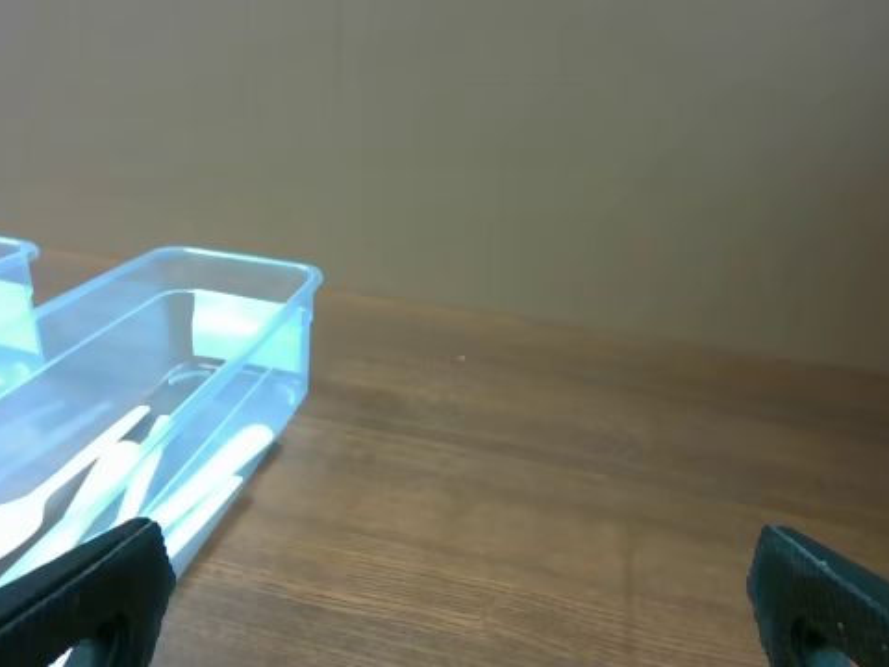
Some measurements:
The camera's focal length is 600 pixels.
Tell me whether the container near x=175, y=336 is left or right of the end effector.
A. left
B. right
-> A
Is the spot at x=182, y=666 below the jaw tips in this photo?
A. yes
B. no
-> A
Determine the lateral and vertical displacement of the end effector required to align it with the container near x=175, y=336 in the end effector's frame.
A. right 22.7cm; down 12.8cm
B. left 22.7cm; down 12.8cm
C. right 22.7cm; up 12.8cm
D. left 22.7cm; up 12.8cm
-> B
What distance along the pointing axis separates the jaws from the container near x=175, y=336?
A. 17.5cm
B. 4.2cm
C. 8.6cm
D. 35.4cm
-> D
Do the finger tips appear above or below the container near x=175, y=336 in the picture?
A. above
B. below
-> B
